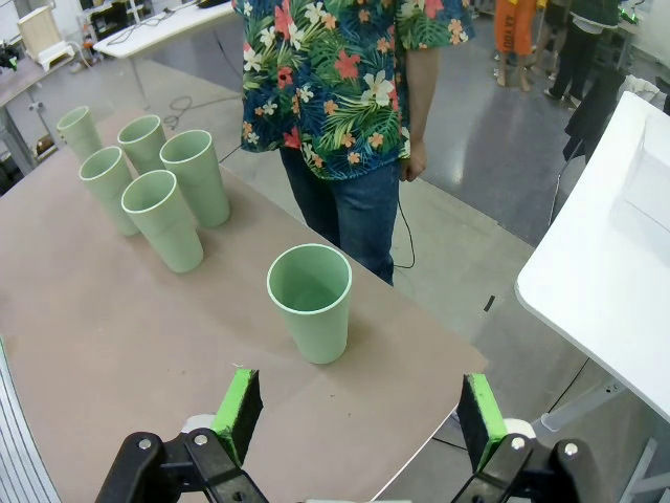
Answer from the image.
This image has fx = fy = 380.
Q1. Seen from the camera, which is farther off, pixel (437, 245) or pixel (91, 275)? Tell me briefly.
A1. Pixel (437, 245).

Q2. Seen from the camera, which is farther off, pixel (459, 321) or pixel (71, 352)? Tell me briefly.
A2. Pixel (459, 321).

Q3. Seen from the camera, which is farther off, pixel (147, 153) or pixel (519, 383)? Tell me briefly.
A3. Pixel (519, 383).

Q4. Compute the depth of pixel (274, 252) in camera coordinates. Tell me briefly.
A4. Looks like 61.3 centimetres.

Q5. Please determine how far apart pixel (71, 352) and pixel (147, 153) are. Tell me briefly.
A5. approx 38.8 centimetres

